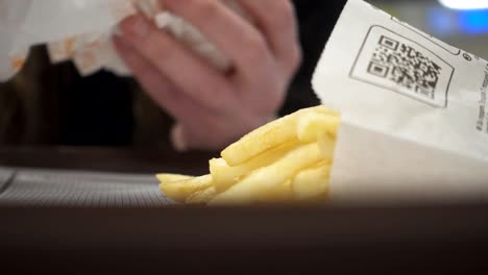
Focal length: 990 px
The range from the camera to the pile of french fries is 465 mm.
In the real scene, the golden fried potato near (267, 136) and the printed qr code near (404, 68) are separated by 70 mm, point to point.
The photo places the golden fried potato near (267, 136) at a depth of 456 mm.
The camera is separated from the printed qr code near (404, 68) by 454 mm.
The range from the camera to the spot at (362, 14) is 480 mm.
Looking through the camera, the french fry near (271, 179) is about 423 mm away.
